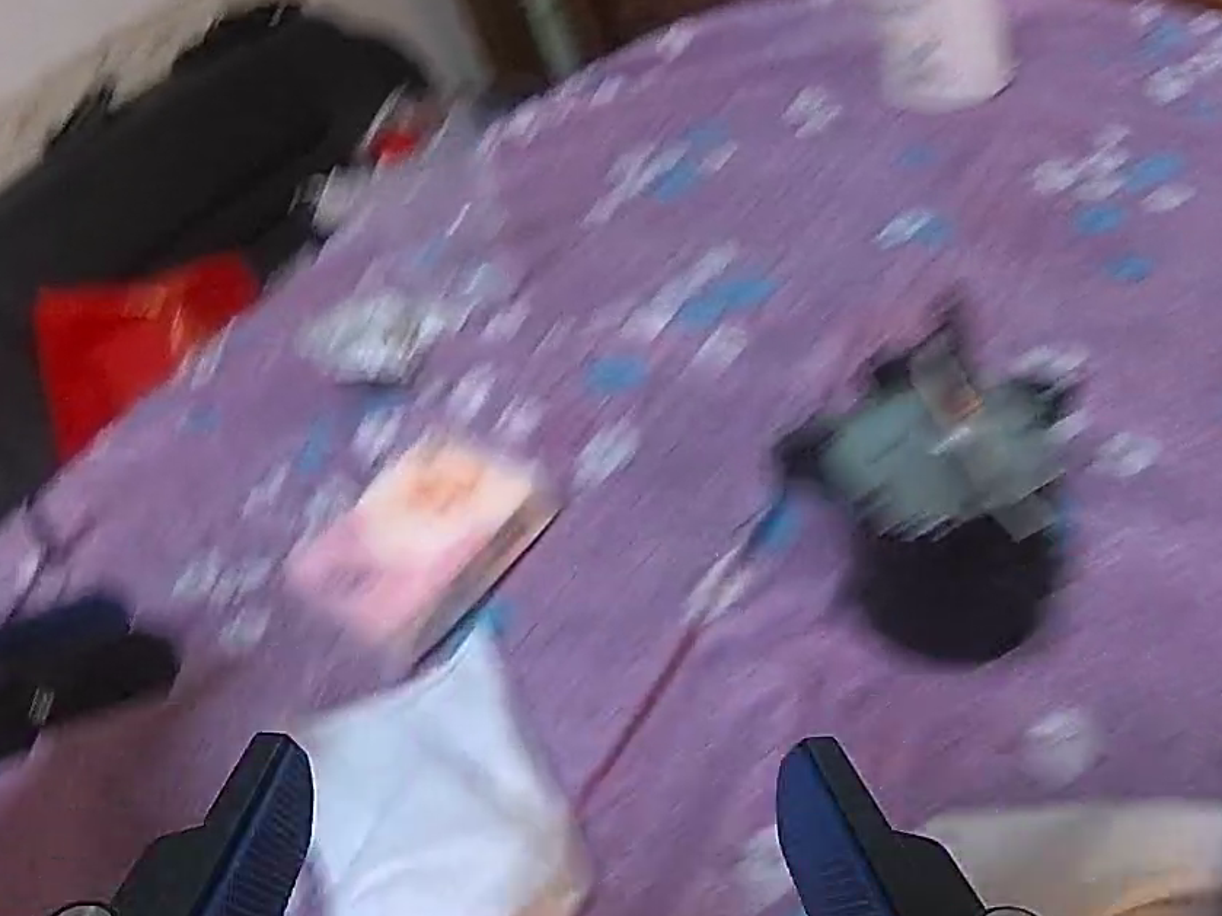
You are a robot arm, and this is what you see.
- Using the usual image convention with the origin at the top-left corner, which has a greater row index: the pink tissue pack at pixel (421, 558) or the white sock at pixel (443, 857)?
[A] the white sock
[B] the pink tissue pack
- [A]
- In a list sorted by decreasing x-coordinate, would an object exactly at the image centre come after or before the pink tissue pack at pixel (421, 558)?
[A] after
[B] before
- [B]
